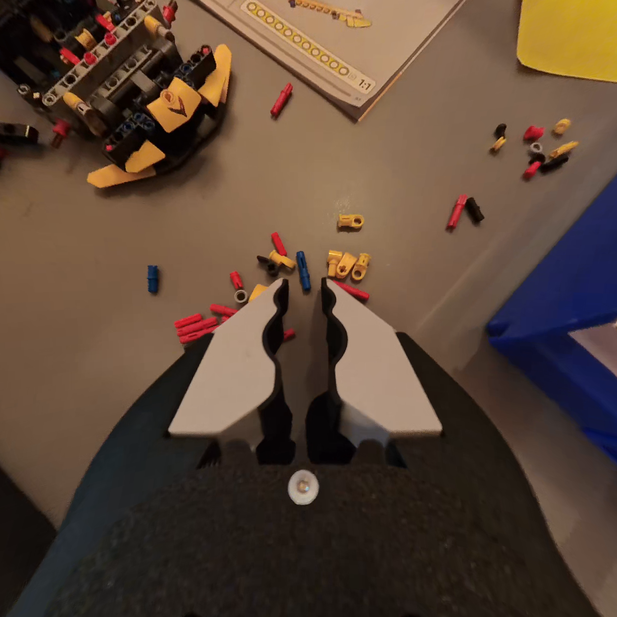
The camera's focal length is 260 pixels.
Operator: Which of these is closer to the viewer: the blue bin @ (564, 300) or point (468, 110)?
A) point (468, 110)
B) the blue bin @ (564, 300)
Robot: B
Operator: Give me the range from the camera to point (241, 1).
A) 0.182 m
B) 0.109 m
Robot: A
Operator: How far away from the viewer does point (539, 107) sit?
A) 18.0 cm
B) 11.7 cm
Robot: A
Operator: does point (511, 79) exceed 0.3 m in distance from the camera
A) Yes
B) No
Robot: B
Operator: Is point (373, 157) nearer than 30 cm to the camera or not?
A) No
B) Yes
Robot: B
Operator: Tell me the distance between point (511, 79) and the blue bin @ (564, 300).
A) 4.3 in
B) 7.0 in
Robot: B
